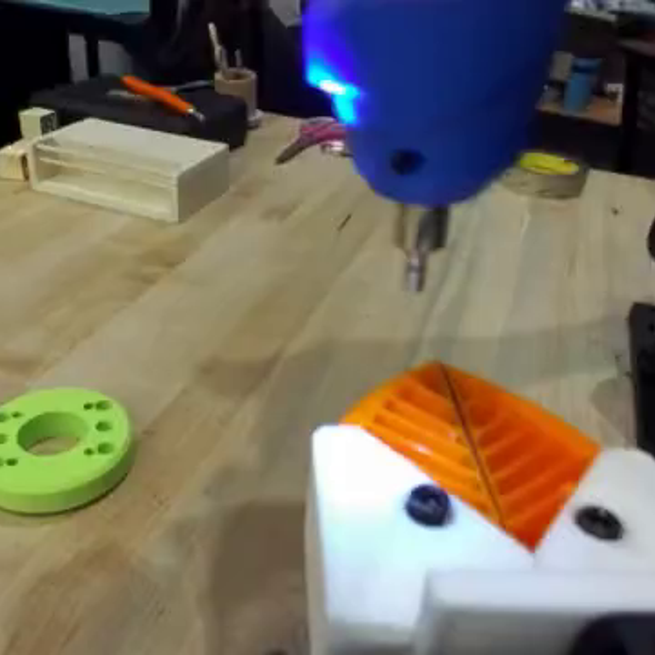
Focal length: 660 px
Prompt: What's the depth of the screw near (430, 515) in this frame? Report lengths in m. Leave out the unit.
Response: 0.117

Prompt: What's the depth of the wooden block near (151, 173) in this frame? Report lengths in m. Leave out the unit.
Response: 0.666

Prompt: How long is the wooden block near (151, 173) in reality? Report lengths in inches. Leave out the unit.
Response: 8.4

